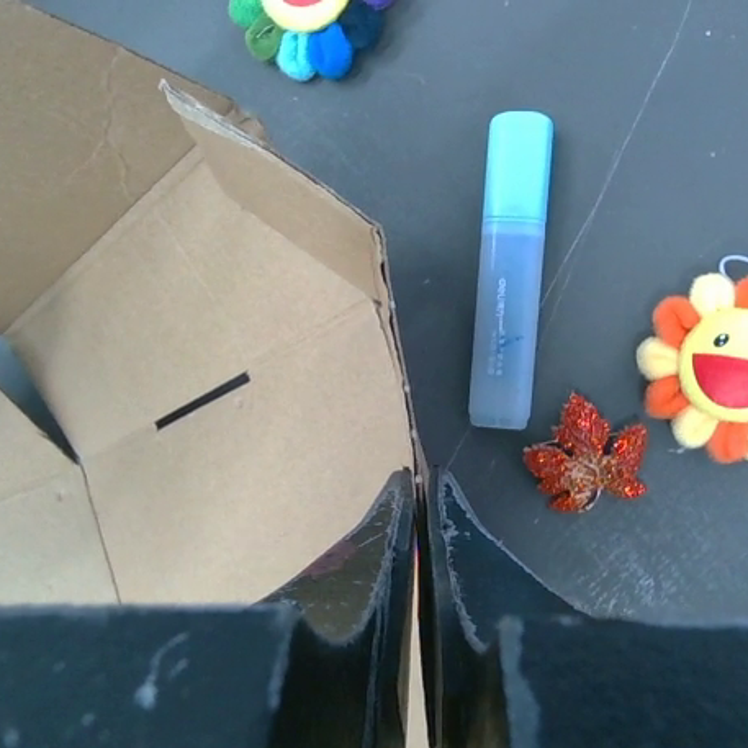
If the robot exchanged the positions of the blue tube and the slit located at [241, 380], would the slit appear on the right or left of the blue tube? right
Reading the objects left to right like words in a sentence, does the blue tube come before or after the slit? after
